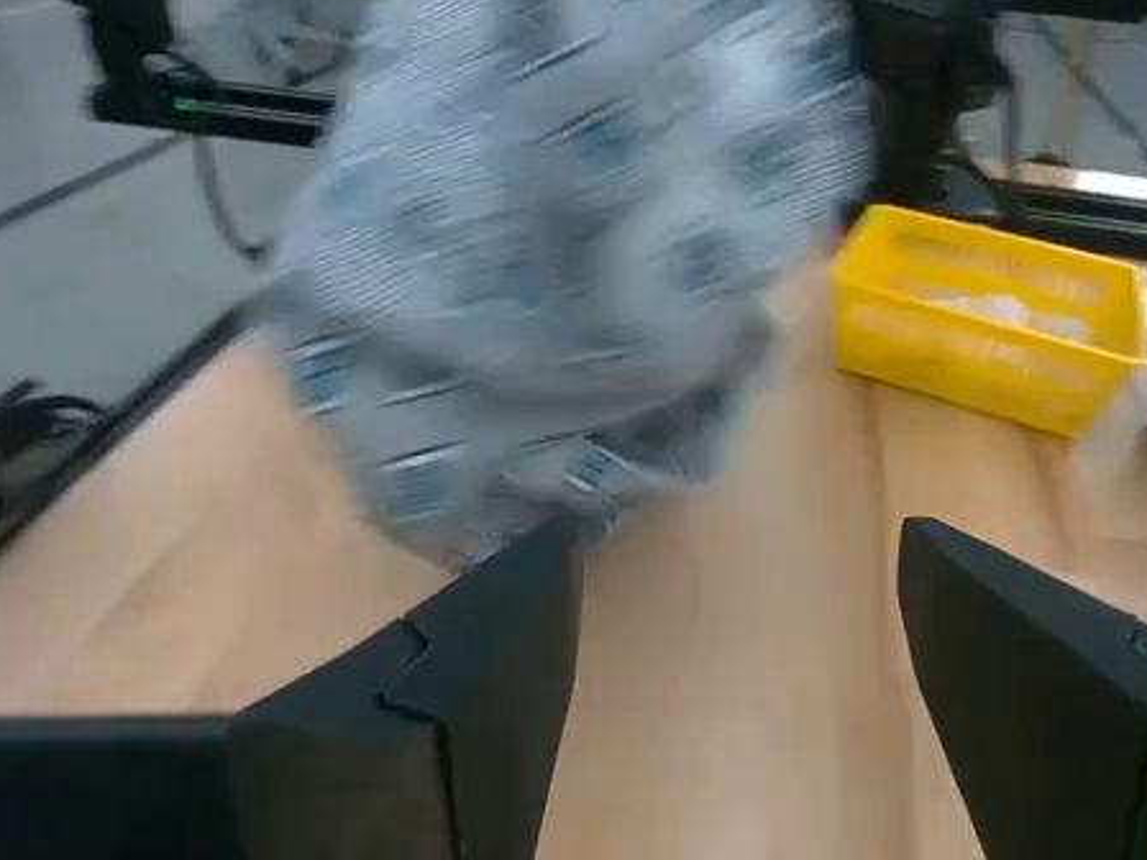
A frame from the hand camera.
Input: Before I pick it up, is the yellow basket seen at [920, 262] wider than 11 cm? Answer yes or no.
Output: yes
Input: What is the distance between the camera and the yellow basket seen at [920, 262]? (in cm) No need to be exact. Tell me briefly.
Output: Roughly 49 cm.
